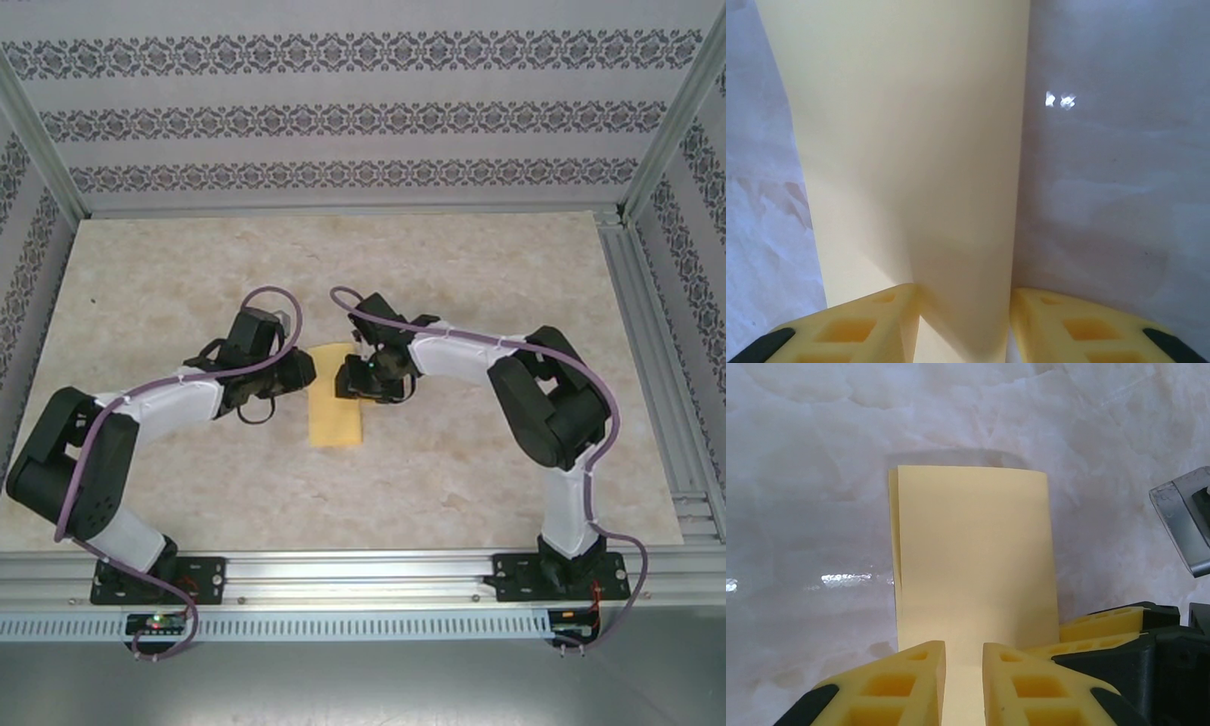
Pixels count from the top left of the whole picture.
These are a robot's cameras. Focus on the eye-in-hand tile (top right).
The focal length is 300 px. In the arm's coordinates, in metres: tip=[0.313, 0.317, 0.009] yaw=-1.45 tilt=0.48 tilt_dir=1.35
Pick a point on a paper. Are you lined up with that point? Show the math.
Paper: at (915, 136)
Spot straight below the gripper: (970, 296)
Offset right in the image ≈ -0.016 m
Offset up in the image ≈ 0.049 m
Image right, in the arm's axes = (cos(yaw), sin(yaw)) = (cos(-1.45), sin(-1.45)) = (0.121, -0.993)
Image up, in the arm's axes = (-sin(yaw), cos(yaw)) = (0.993, 0.121)
Move = offset right × image right + offset up × image up = -0.016 × (0.121, -0.993) + 0.049 × (0.993, 0.121) = (0.047, 0.022) m
Target = tip + move = (0.313, 0.317) + (0.047, 0.022) = (0.360, 0.339) m
Distance to move = √(0.047² + 0.022²) = 0.052 m
Lined up (within 0.02 m)? 0.052 ≥ 0.02, so no
